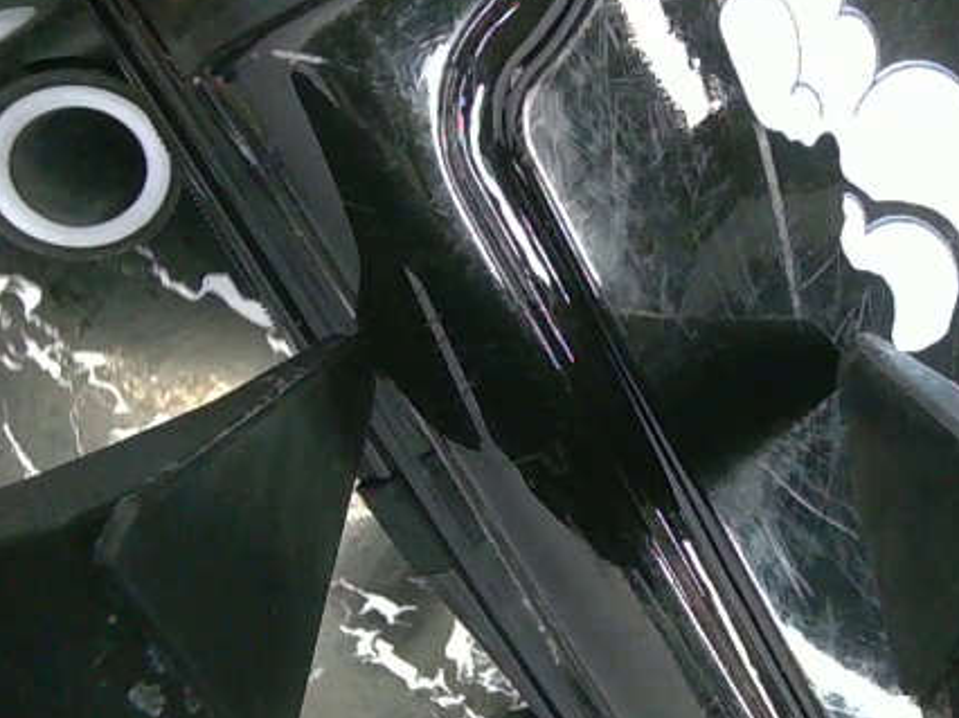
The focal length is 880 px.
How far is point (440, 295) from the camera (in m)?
0.131
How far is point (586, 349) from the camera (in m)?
0.135
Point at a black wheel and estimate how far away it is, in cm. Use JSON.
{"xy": [73, 178], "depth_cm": 28.5}
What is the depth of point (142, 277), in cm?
29.7
